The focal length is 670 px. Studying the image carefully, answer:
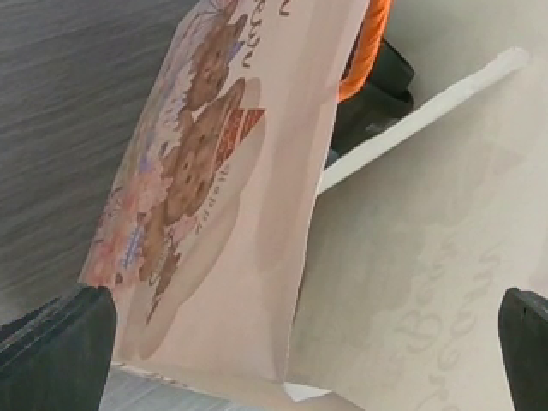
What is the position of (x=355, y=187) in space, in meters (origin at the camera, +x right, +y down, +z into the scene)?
(0.046, -0.010, 0.378)

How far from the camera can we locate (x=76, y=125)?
0.390 meters

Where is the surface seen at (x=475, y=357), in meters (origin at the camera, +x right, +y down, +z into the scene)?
(0.076, 0.057, 0.249)

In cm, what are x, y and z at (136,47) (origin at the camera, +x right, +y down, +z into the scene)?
(-8.3, -9.6, 41.4)

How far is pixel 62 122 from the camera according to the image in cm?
38.7

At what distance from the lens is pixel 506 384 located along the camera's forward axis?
230 millimetres

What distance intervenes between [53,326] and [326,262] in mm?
271

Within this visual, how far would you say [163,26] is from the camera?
1.391 feet

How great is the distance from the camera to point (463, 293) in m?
0.271

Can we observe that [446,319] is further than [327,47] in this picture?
Yes

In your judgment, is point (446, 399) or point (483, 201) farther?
point (483, 201)

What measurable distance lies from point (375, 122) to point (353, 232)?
0.202 ft

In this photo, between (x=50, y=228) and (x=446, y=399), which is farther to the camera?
(x=50, y=228)

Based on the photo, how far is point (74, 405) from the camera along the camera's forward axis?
0.416ft

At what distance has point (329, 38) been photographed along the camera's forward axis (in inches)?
6.44

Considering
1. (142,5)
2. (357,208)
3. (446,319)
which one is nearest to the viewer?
(446,319)

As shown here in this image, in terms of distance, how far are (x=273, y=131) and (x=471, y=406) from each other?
13.3 cm

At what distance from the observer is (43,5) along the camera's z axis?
0.391 metres

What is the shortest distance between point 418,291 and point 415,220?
0.039 m

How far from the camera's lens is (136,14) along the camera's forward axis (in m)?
0.417

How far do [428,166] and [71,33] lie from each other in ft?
0.723

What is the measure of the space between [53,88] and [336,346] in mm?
213

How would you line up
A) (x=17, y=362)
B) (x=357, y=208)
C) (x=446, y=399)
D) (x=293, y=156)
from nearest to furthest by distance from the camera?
(x=17, y=362)
(x=293, y=156)
(x=446, y=399)
(x=357, y=208)
